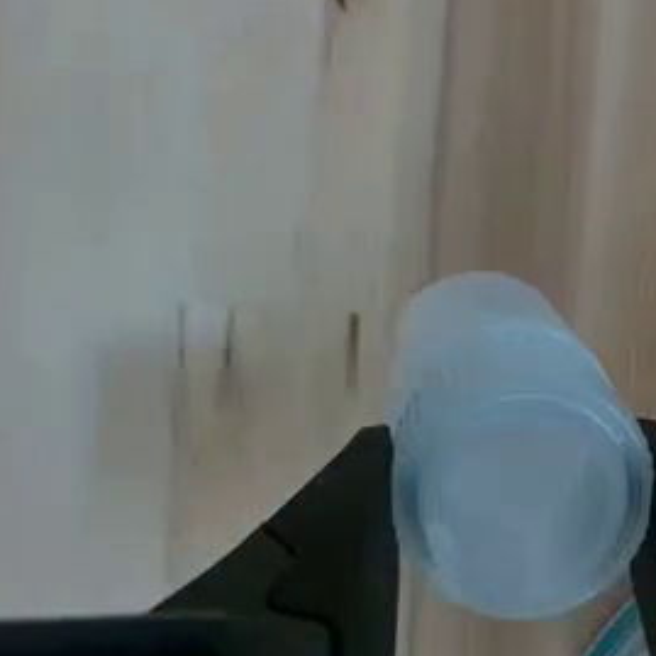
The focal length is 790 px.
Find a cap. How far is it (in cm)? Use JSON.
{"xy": [513, 479], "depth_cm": 9.6}
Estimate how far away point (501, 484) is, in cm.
9.6
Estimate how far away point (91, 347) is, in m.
0.167
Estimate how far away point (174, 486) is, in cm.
17.1
